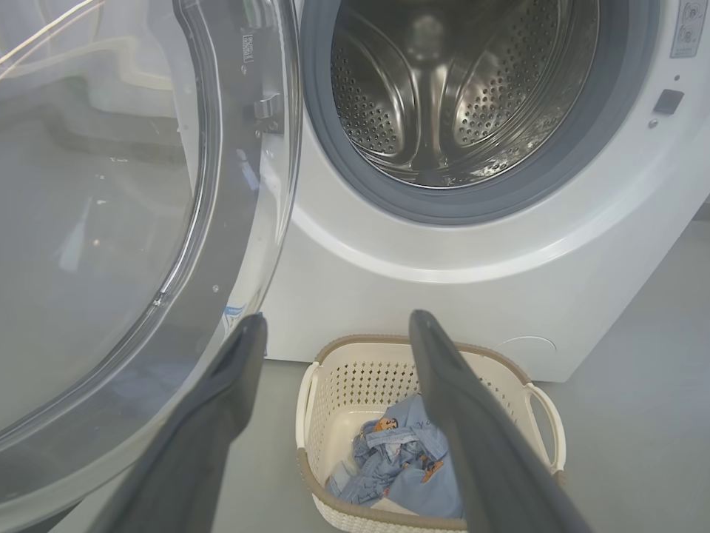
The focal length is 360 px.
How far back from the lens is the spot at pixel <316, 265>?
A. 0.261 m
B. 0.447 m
B. 0.447 m
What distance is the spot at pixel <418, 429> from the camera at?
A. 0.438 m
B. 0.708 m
A. 0.438 m
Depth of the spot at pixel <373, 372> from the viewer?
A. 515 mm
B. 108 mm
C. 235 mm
A. 515 mm
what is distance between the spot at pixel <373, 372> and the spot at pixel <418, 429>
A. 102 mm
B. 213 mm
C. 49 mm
A. 102 mm
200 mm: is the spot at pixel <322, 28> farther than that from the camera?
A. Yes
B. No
A. Yes
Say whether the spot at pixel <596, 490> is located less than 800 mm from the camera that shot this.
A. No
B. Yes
B. Yes
